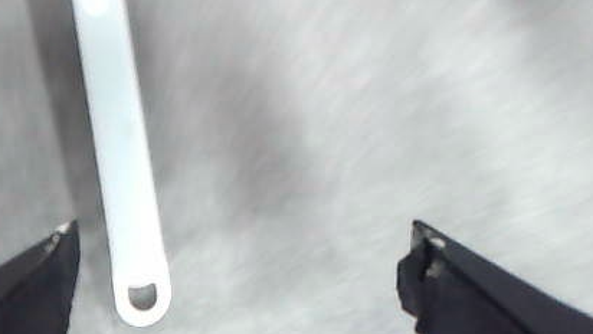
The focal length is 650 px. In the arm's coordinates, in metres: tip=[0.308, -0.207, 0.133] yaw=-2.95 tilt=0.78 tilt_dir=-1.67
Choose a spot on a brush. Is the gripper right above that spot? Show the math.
Brush: at (107, 114)
Spot straight below the gripper: (159, 303)
Offset right in the picture: about -0.024 m
Offset up in the picture: about 0.065 m
Picture right, in the arm's axes = (cos(yaw), sin(yaw)) = (cos(-2.95), sin(-2.95)) = (-0.982, -0.190)
Picture up, in the arm's axes = (-sin(yaw), cos(yaw)) = (0.190, -0.982)
Move = offset right * picture right + offset up * picture up = -0.024 * (-0.982, -0.190) + 0.065 * (0.190, -0.982) = (0.036, -0.059) m
New position = tip + move = (0.308, -0.207) + (0.036, -0.059) = (0.344, -0.266) m
Distance to move = sqrt(0.036^2 + (-0.059)^2) = 0.069 m
Lined up (within 0.02 m)? 0.069 >= 0.02, so no
